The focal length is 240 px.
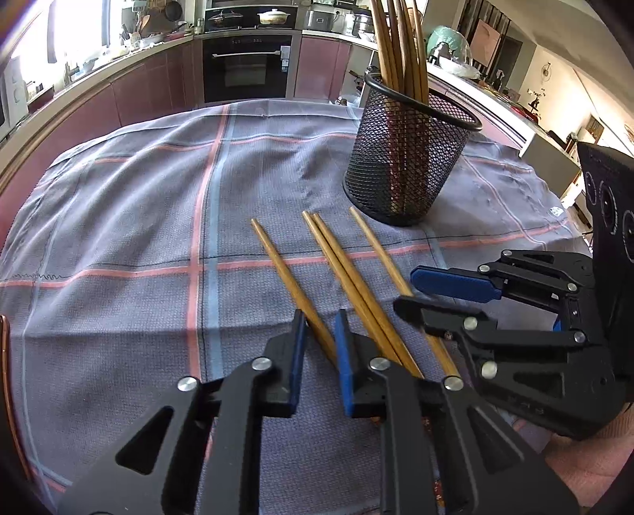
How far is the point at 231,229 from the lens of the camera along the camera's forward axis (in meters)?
0.155

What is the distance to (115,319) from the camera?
0.103 meters

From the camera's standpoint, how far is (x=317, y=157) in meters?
0.217

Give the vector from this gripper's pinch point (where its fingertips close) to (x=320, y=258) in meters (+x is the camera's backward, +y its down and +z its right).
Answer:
(-0.025, -0.033, 0.001)

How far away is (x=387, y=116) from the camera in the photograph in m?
0.130

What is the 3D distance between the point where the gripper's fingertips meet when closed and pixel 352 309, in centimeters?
2.2

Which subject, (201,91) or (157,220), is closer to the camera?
(157,220)

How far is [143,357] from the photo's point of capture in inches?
3.81

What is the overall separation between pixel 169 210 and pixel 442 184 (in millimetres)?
207

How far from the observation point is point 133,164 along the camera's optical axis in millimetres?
177

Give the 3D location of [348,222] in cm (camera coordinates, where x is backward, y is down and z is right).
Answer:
(-17.8, -2.5, 2.2)

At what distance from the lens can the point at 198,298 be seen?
12.5 centimetres

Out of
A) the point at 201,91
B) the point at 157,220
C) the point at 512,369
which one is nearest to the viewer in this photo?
the point at 512,369

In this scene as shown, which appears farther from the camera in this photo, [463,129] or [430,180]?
[430,180]

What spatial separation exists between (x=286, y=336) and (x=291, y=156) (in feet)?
0.569

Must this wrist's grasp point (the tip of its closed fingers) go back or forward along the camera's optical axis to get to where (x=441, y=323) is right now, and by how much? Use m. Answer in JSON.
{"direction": "back", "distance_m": 0.024}

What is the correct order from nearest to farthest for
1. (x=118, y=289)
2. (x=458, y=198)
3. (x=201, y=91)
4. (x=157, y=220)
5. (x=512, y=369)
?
(x=512, y=369)
(x=118, y=289)
(x=157, y=220)
(x=458, y=198)
(x=201, y=91)

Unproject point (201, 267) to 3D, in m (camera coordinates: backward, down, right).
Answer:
(-0.136, 0.007, -0.071)

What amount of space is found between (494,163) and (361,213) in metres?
0.330

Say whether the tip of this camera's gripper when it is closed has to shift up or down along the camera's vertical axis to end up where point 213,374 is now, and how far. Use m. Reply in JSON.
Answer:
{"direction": "down", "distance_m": 0.024}

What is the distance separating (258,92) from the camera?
5.926ft

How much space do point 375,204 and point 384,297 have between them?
0.239 feet

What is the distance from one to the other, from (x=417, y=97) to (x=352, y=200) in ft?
0.346

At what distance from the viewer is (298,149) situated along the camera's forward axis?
0.224 meters

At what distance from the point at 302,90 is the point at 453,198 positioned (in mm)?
2236

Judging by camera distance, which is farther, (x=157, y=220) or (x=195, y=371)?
(x=157, y=220)

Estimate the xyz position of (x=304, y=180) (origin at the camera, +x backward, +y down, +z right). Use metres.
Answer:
(-0.198, -0.063, -0.012)
